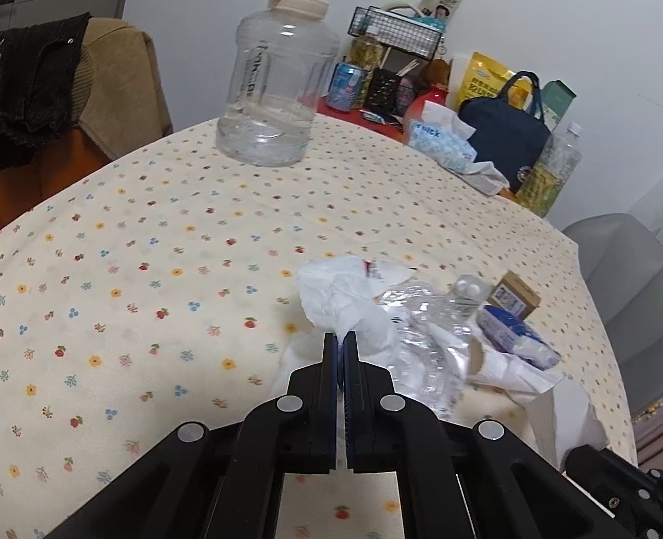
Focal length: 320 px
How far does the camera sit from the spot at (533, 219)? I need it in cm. 54cm
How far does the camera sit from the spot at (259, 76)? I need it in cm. 29cm
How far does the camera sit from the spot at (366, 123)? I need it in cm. 67cm
